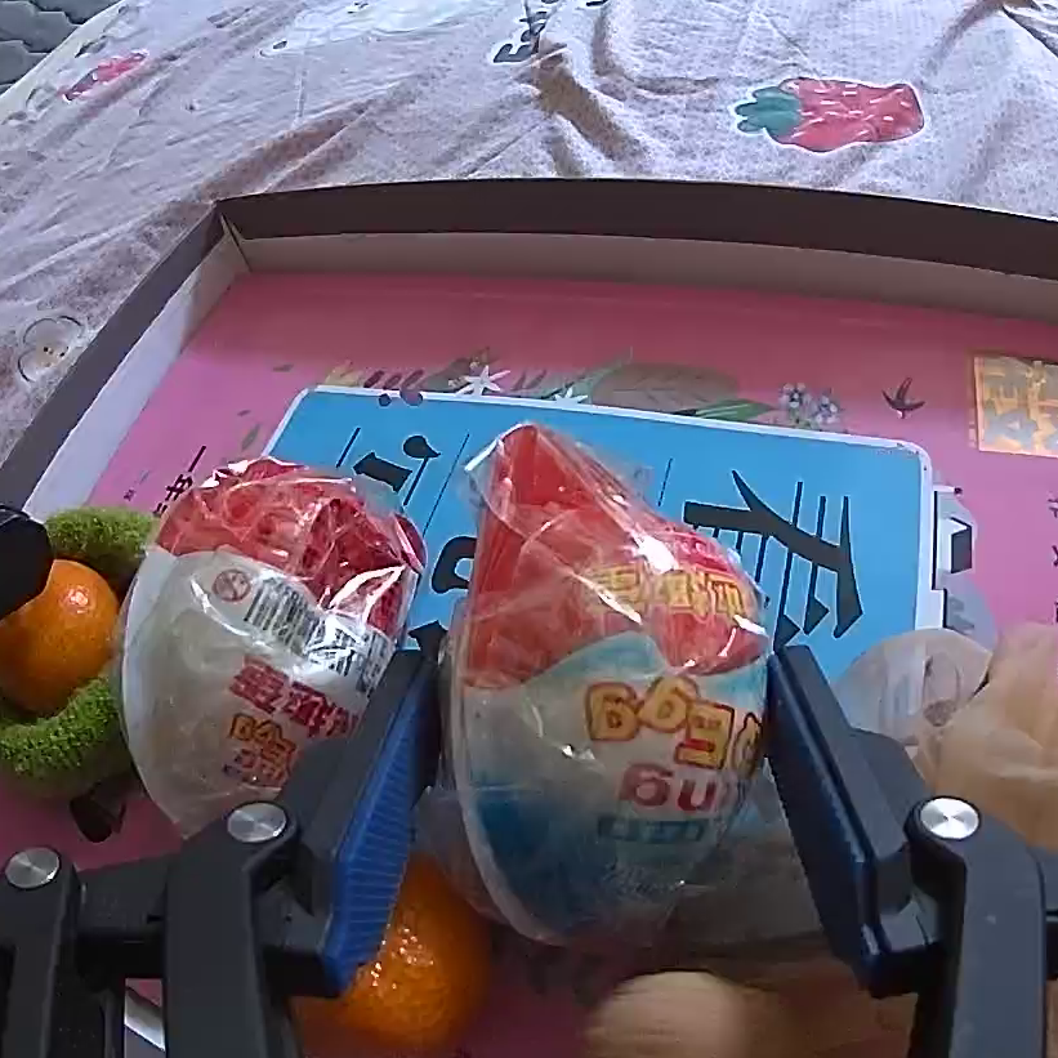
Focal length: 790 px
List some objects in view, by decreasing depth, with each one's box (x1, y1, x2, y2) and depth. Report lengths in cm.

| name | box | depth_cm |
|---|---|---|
| clear plastic bag | [120, 459, 424, 834] | 11.4 |
| clear plastic bag | [447, 424, 769, 945] | 9.8 |
| orange tangerine | [298, 856, 492, 1057] | 9.2 |

